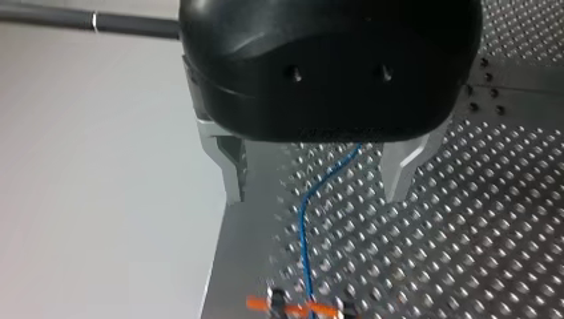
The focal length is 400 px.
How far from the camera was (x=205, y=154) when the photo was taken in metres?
0.42

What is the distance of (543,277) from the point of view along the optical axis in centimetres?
33.6

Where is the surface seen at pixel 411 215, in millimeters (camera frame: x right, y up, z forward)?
(115, -41, 373)

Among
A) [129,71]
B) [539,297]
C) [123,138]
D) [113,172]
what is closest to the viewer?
[539,297]

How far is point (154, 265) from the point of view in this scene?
331mm

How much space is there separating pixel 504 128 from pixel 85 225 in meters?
0.44

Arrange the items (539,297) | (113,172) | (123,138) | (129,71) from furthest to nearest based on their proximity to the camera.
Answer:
(129,71)
(123,138)
(113,172)
(539,297)

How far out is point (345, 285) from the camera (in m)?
0.33

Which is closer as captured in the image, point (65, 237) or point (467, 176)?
point (65, 237)

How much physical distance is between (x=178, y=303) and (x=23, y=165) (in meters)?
0.22

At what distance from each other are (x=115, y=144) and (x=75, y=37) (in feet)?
0.70

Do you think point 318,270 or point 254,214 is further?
point 254,214

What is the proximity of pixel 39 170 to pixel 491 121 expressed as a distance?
47.4 cm

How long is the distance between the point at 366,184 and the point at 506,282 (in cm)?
14.2

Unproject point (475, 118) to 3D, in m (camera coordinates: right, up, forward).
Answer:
(0.212, 0.060, 0.455)

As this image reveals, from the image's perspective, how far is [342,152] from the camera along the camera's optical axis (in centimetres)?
41.6

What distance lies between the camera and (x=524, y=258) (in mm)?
347

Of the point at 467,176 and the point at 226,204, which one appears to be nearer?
the point at 226,204

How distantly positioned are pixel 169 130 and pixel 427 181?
10.71 inches

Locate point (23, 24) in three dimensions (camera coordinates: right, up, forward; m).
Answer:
(-0.380, 0.213, 0.583)

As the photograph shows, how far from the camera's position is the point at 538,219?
1.224ft

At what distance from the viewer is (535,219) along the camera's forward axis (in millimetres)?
375

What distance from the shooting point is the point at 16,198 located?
0.37 metres
